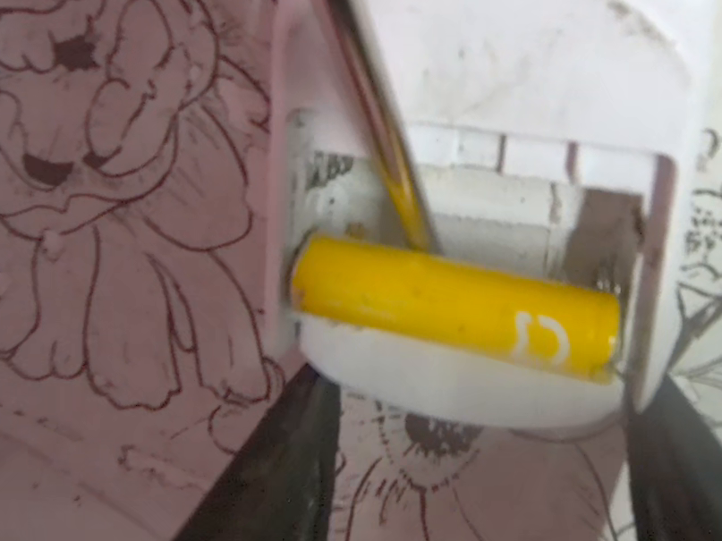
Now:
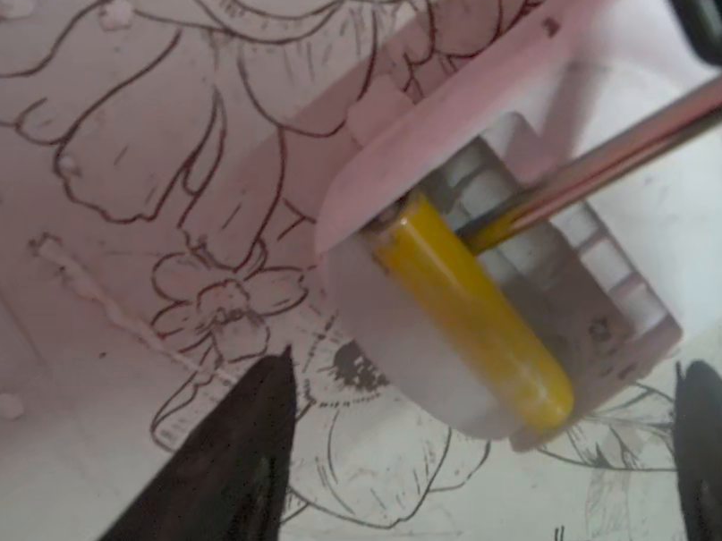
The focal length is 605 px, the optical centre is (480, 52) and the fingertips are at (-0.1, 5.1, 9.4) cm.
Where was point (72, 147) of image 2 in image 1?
[94, 366]
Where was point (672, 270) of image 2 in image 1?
[582, 108]
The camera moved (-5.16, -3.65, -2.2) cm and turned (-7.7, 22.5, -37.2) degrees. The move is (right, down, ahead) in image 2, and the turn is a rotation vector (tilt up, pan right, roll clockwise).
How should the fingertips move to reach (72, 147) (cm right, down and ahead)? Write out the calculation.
In image 1: (94, 366)
Lens distortion: small
With the camera's turn undone = (94, 366) rotated by (7.7, -22.5, 37.2) degrees = (-515, -121)
Parallax in x = -515 − 72 = -587 px
Pixels from centre = -515 − 480 = -995 px
Depth = (focal length × move right − pixels from centre × move ahead) ÷ parallax = (605 × (-5.16) − (-995) × (-2.2)) ÷ (-587) = (-3121.8 − 2189) ÷ (-587) = -5310.8 ÷ (-587) = 9.0 cm
Right of the camera = (x − centre x) × depth ÷ focal length = (72 − 480) × 9.0 ÷ 605 = -6.1 cm
Down from the camera = (y − centre y) × depth ÷ focal length = (147 − 52) × 9.0 ÷ 605 = 1.4 cm
Offset = (right, down, depth) − fingertips = (-6.1, 1.4, 9.0) − (-0.1, 5.1, 9.4) = (-6.0, -3.7, -0.4) cm
Between the fingers? no
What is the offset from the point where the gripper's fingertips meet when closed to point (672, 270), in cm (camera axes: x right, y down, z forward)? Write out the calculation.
In image 1: (582, 108)
Lens distortion: small
With the camera's turn undone = (582, 108) rotated by (7.7, -22.5, 37.2) degrees = (328, 6)
Parallax in x = 328 − 672 = -344 px
Pixels from centre = 328 − 480 = -152 px
Depth = (focal length × move right − pixels from centre × move ahead) ÷ parallax = (605 × (-5.16) − (-152) × (-2.2)) ÷ (-344) = (-3121.8 − 334.4) ÷ (-344) = -3456.2 ÷ (-344) = 10.0 cm
Right of the camera ≈ 3.2 cm
Down from the camera ≈ 3.4 cm
Offset = (right, down, depth) − fingertips = (3.2, 3.4, 10.0) − (-0.1, 5.1, 9.4) = (3.3, -1.7, 0.6) cm
Between the fingers? maybe
